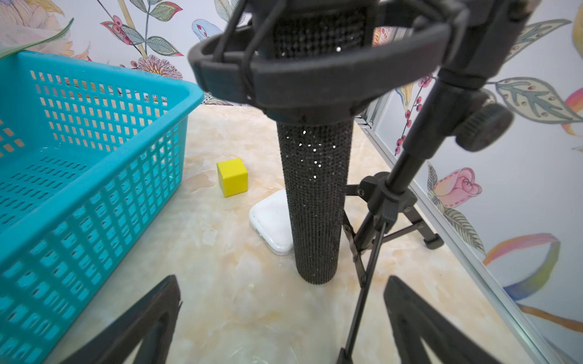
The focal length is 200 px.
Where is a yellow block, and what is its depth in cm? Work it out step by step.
Position in the image: (231, 170)
Edges: (229, 160), (237, 193)
Size in pixels = sqrt((237 - 229)^2 + (193 - 160)^2) = 34 px
True size ≈ 3.8 cm
Depth = focal length * true size / size in pixels = 200 * 3.8 / 34 = 22.4 cm
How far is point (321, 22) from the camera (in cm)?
7.0
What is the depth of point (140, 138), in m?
0.135
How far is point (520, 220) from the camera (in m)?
0.247
